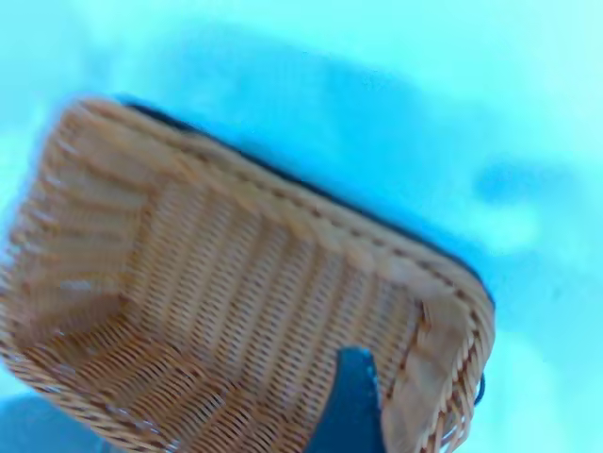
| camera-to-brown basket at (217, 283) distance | 45.3 cm |
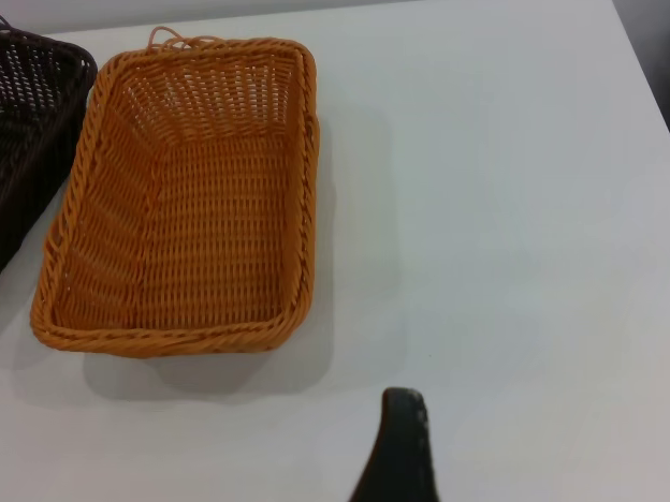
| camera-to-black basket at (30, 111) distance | 67.9 cm |
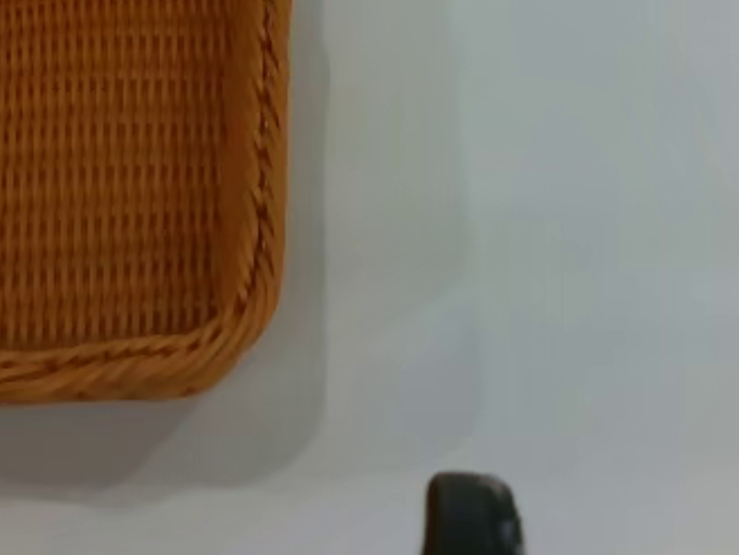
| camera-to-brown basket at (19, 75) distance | 59.8 cm |
